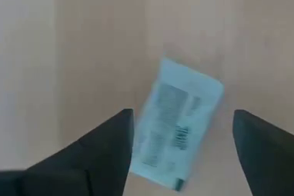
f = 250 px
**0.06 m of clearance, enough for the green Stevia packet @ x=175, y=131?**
yes

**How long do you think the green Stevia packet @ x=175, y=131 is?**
~0.06 m

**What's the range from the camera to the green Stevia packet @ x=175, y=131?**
~0.13 m

